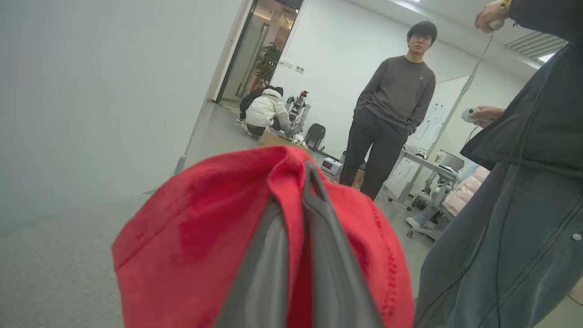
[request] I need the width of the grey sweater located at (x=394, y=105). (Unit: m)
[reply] 0.522 meters
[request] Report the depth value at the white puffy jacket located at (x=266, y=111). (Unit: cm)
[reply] 312.0 centimeters
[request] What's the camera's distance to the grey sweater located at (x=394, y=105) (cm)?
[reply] 186.2 centimeters
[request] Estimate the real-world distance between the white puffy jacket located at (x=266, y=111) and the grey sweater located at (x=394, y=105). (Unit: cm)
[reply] 175.3 centimeters
